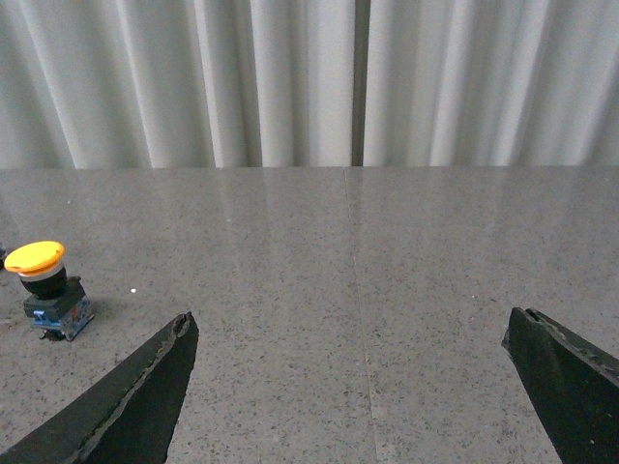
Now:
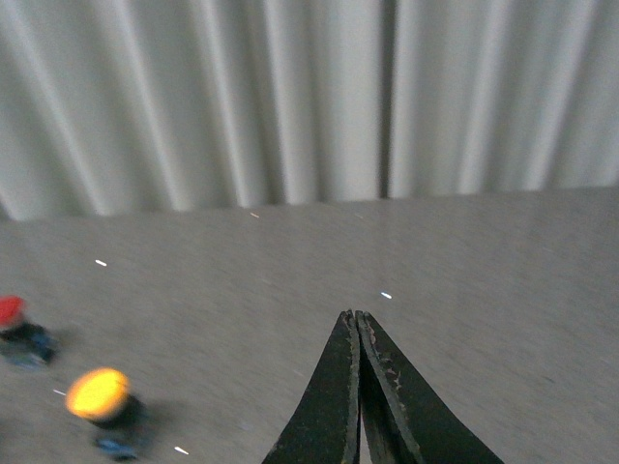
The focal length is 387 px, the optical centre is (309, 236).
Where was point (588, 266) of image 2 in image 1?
[547, 221]
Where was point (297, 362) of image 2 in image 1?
[246, 280]
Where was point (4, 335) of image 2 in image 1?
out of view
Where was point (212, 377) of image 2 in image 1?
[158, 287]
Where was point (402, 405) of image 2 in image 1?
on the gripper
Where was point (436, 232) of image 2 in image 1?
[403, 191]
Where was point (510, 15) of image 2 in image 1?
out of view
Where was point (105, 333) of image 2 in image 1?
hidden
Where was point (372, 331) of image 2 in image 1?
on the gripper
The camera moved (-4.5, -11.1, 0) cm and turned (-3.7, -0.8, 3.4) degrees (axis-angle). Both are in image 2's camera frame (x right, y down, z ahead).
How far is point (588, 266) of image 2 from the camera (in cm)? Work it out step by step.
Match in image 1: (547, 221)
Lens distortion: small
Corrected for the turn = (547, 221) rotated by (3.7, 0.8, -3.4) degrees = (554, 181)
Parallax in y = 181 − 266 = -85 px
Pixels from centre = 181 − 236 = -55 px
Depth = (focal length × move down − pixels from centre × move ahead) ÷ parallax = (387 × (-11.1) − (-55) × 0) ÷ (-85) = (-4295.7 − 0) ÷ (-85) = -4295.7 ÷ (-85) = 50.5 cm
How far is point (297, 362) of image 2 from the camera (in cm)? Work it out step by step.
Match in image 1: (246, 280)
Lens distortion: small
Corrected for the turn = (246, 280) rotated by (3.7, 0.8, -3.4) degrees = (254, 258)
Parallax in y = 258 − 362 = -104 px
Pixels from centre = 258 − 236 = 22 px
Depth = (focal length × move down − pixels from centre × move ahead) ÷ parallax = (387 × (-11.1) − 22 × 0) ÷ (-104) = (-4295.7 − 0) ÷ (-104) = -4295.7 ÷ (-104) = 41.3 cm
